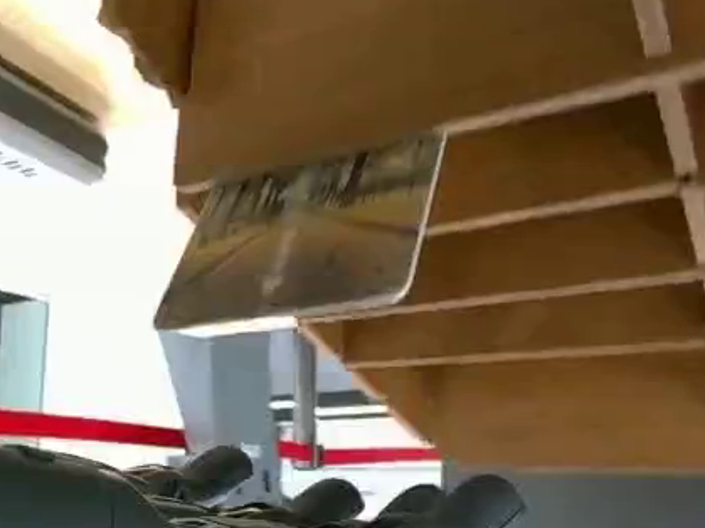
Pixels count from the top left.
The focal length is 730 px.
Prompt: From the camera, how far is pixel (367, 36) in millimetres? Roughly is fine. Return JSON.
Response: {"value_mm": 149}

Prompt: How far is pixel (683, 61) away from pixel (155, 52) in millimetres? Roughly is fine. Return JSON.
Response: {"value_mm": 110}

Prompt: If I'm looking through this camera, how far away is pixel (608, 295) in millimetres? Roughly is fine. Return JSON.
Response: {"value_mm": 191}

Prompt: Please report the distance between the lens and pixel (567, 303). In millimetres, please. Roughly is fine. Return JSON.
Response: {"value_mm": 195}

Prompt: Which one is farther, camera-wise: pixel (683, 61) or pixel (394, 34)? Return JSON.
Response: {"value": "pixel (394, 34)"}

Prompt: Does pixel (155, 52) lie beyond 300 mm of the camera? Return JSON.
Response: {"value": false}

